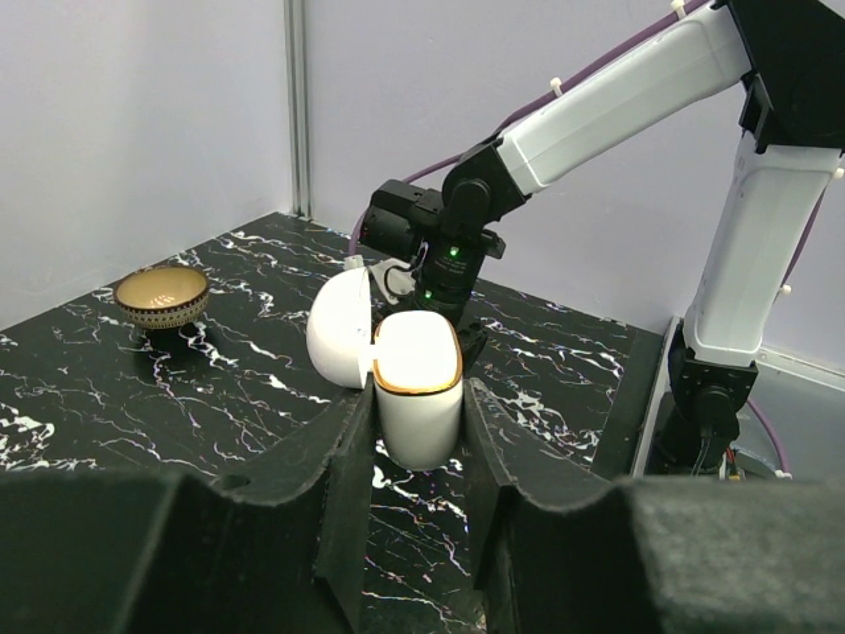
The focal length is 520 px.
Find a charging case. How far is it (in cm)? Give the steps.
Location: (412, 357)
Opposite edges: (328, 281), (458, 434)
Size in the image = sqrt((458 - 328)**2 + (434 - 281)**2) = 201 px
True size ~ 5.4 cm
Distance = focal length * true size / size in the image = 520 * 5.4 / 201 = 14.0 cm
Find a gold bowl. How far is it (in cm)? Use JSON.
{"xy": [160, 297], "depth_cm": 66.5}
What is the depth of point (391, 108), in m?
0.876
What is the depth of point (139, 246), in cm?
77.7
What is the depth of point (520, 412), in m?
0.603
